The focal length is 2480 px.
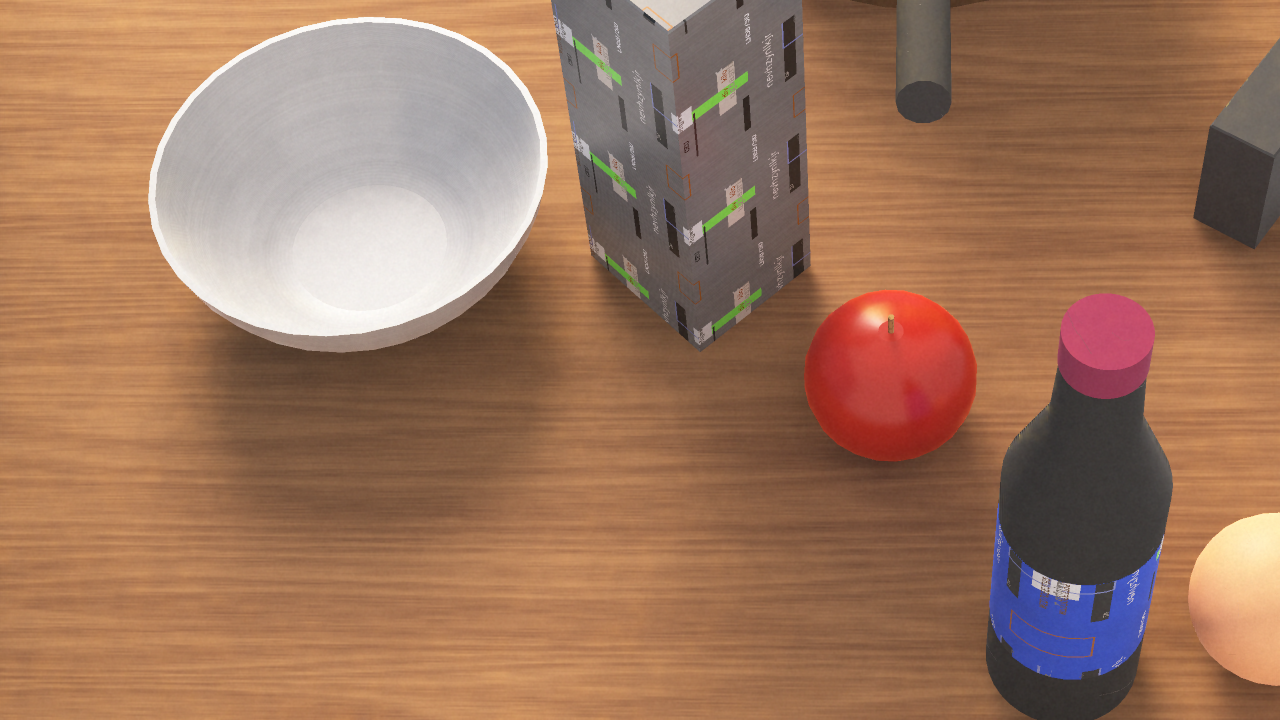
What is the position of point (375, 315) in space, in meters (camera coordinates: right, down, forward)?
(-0.118, -0.020, 1.104)

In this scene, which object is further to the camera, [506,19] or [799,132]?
[506,19]

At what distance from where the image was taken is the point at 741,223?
1037mm

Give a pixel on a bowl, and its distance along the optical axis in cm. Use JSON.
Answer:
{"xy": [349, 183], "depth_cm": 114.6}

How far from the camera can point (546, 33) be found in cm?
119.4

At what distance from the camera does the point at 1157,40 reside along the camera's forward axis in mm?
1163

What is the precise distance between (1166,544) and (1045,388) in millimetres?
89

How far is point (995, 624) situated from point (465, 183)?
0.337 metres

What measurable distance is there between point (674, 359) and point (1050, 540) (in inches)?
10.38

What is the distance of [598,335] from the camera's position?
109.4cm

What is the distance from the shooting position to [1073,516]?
33.53 inches

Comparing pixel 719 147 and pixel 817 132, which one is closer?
pixel 719 147

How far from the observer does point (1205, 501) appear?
3.363 ft

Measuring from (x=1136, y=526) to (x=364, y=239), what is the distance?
1.370 ft

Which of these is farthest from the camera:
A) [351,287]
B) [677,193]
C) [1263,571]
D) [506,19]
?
[506,19]

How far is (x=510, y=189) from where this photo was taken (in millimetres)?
1112

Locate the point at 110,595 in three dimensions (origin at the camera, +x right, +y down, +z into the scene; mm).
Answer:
(-222, 99, 1040)

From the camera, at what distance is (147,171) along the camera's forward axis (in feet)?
3.824
